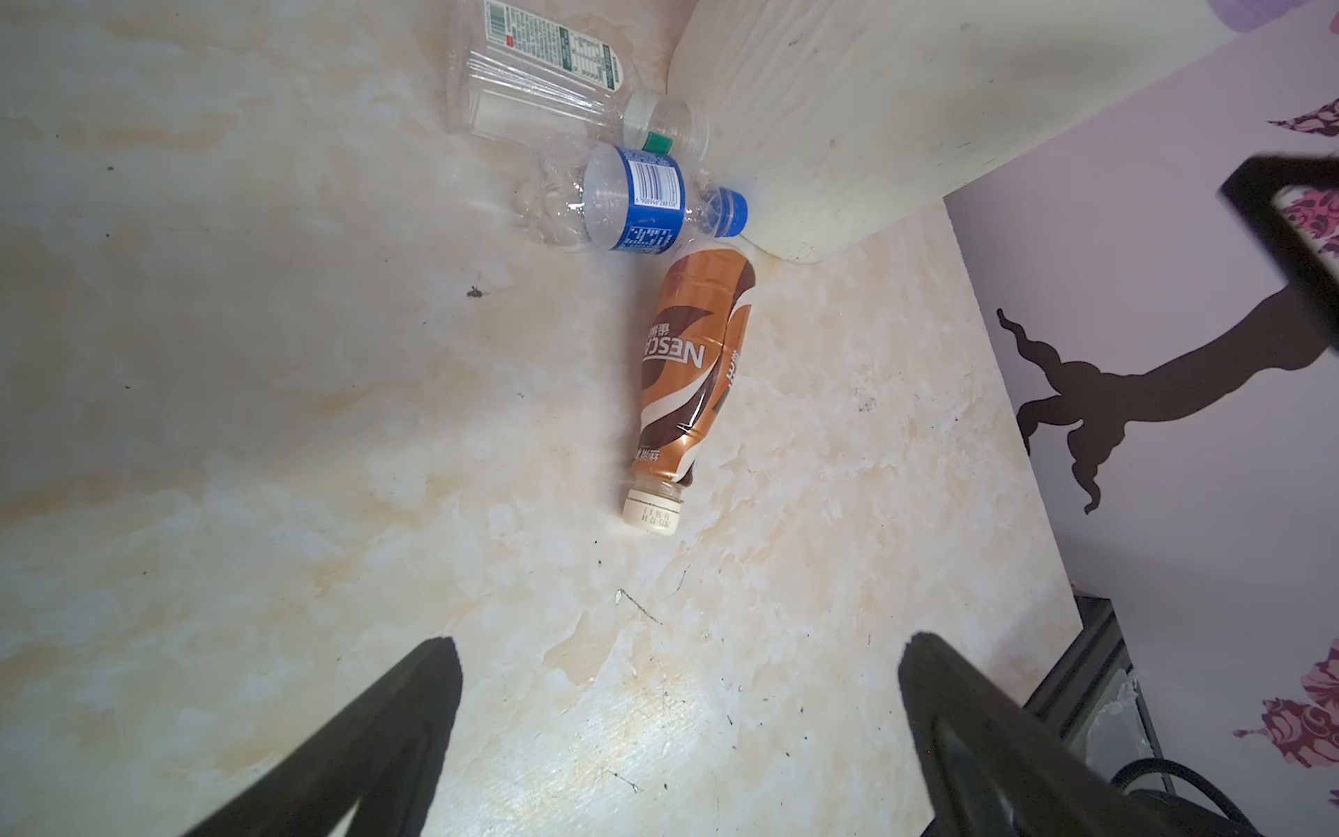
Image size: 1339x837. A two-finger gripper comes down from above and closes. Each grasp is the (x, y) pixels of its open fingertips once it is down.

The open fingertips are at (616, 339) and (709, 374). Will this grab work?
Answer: No

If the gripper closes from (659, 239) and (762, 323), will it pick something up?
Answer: No

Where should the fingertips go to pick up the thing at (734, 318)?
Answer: [[626, 365], [725, 408]]

